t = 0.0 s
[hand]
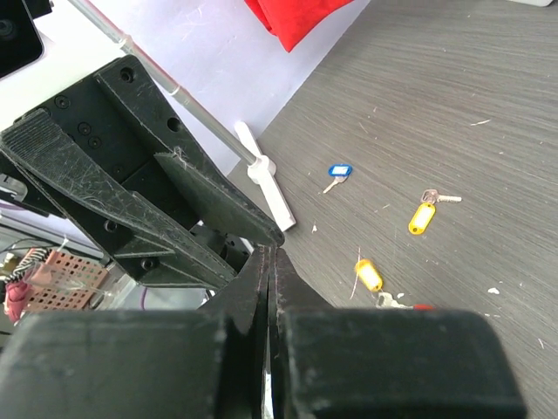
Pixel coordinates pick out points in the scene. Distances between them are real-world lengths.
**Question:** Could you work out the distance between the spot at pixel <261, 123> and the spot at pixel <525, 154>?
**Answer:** The vector from the spot at pixel <261, 123> to the spot at pixel <525, 154> has a length of 0.585 metres.

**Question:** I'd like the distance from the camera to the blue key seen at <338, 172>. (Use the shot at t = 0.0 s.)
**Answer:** The blue key seen at <338, 172> lies at roughly 0.602 metres from the camera.

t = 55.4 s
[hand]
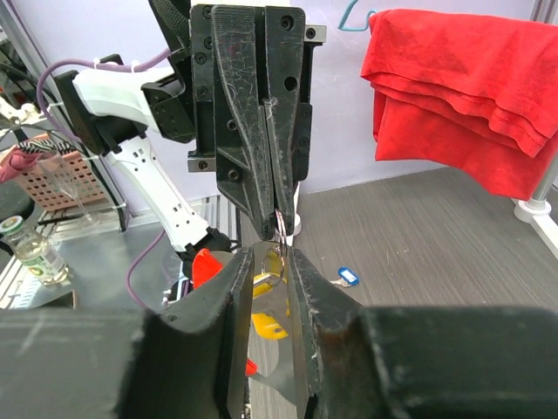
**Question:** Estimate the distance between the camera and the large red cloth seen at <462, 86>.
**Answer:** From the lens, the large red cloth seen at <462, 86> is about 0.511 metres away.

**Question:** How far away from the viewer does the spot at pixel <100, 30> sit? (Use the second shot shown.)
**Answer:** The distance from the camera to the spot at pixel <100, 30> is 0.641 metres.

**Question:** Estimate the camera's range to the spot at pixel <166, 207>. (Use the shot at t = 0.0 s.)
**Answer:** Looking through the camera, the spot at pixel <166, 207> is about 0.200 metres away.

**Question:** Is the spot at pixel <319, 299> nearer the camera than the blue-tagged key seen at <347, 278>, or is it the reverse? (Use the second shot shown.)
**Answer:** Depth-wise, of the spot at pixel <319, 299> and the blue-tagged key seen at <347, 278>, the nearer is the spot at pixel <319, 299>.

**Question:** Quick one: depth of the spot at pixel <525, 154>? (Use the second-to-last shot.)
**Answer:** The distance from the camera to the spot at pixel <525, 154> is 0.425 metres.

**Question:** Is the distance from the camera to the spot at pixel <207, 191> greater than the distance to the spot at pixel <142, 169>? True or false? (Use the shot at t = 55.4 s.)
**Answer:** true

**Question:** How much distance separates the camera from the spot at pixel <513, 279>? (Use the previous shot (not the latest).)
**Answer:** Relative to the camera, the spot at pixel <513, 279> sits at a depth of 0.377 metres.

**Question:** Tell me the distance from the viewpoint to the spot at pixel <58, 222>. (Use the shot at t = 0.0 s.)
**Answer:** The picture puts the spot at pixel <58, 222> at a depth of 0.774 metres.

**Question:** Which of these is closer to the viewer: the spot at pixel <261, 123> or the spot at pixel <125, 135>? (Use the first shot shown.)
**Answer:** Checking the spot at pixel <261, 123> against the spot at pixel <125, 135>, the one with less depth is the spot at pixel <125, 135>.

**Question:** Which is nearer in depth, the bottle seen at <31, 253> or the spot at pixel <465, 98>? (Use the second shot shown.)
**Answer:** Of the bottle seen at <31, 253> and the spot at pixel <465, 98>, the shallower in depth is the spot at pixel <465, 98>.

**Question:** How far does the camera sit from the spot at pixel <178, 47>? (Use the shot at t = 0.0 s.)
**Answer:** The z-distance from the camera to the spot at pixel <178, 47> is 0.700 metres.

